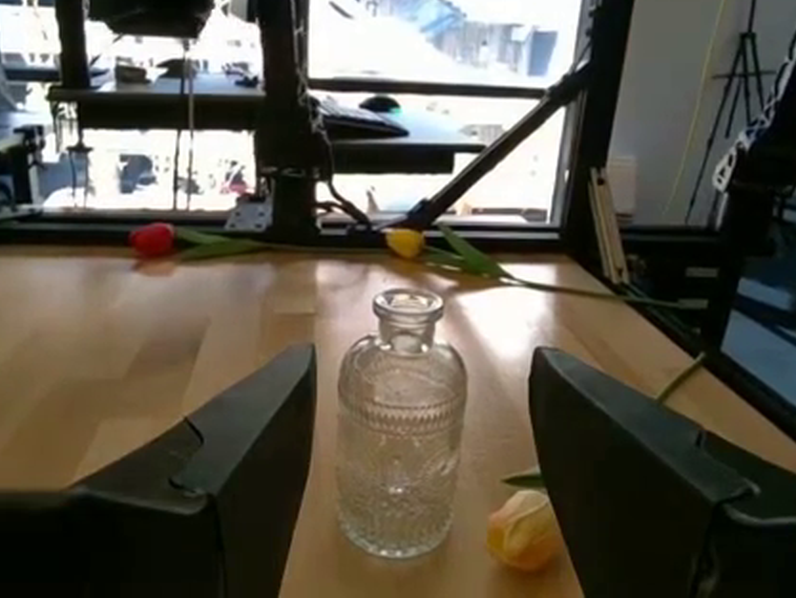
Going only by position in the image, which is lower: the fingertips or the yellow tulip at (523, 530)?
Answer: the yellow tulip at (523, 530)
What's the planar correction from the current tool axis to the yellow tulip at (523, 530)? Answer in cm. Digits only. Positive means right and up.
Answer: (6.7, -17.6)
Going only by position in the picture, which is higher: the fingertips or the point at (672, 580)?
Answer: the fingertips
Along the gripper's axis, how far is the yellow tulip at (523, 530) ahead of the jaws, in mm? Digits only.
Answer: 148
